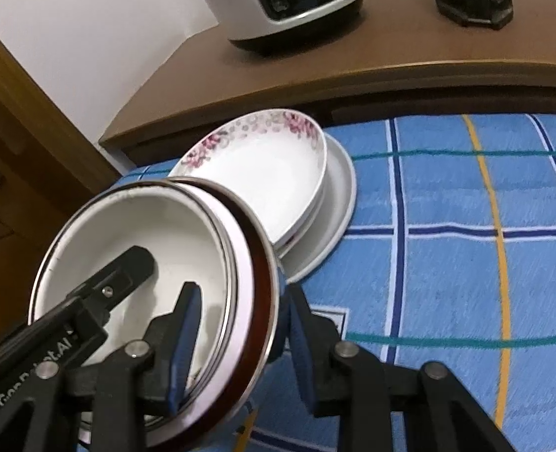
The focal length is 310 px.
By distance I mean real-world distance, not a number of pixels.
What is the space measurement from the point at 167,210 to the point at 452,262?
0.178 meters

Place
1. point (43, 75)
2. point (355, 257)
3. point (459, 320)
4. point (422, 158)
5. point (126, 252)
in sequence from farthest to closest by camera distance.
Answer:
point (43, 75), point (422, 158), point (355, 257), point (459, 320), point (126, 252)

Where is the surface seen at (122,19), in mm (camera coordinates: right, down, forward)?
(-299, -417, 449)

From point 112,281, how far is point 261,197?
16.6 cm

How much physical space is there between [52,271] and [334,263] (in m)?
0.180

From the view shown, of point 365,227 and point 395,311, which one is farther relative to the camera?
point 365,227

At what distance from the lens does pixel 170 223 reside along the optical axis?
13.6 centimetres

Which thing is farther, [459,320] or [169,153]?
[169,153]

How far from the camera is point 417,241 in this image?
200 millimetres

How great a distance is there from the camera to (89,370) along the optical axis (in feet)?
0.221

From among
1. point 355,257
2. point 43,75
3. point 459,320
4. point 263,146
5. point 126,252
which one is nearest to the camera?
point 126,252

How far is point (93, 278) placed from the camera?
0.383ft

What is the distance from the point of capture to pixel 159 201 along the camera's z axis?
5.04 inches

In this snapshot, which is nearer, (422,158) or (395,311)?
(395,311)

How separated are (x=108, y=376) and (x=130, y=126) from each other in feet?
1.427

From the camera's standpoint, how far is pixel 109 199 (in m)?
0.129

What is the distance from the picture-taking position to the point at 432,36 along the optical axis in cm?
26.1

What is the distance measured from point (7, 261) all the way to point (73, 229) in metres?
0.531

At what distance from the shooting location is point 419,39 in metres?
0.264

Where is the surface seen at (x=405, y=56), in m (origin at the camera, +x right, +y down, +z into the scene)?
(0.134, -0.166, 0.254)

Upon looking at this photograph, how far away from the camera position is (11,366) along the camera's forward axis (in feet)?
0.184

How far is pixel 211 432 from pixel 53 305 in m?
0.103

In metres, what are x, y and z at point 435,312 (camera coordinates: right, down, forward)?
(0.101, 0.054, 0.169)
